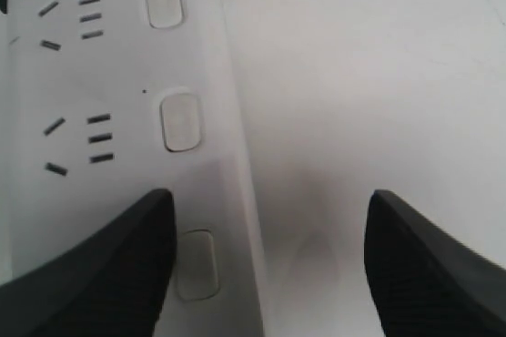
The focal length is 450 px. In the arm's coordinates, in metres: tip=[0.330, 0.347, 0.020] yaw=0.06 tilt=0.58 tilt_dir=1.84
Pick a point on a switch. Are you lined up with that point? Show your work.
Switch: pixel (195, 264)
Spot straight below the gripper: (279, 239)
Offset right in the image ≈ -0.020 m
Offset up in the image ≈ -0.005 m
Image right, in the arm's axes = (cos(yaw), sin(yaw)) = (cos(0.06), sin(0.06)) = (0.998, 0.060)
Image up, in the arm's axes = (-sin(yaw), cos(yaw)) = (-0.060, 0.998)
Move = offset right · image right + offset up · image up = -0.020 · (0.998, 0.060) + (-0.005) · (-0.060, 0.998) = (-0.020, -0.006) m
Goal = tip + move = (0.330, 0.347) + (-0.020, -0.006) = (0.310, 0.341) m
Distance to move = √((-0.020)² + (-0.006)²) = 0.021 m
Lined up (within 0.02 m)? 0.021 ≥ 0.02, so no
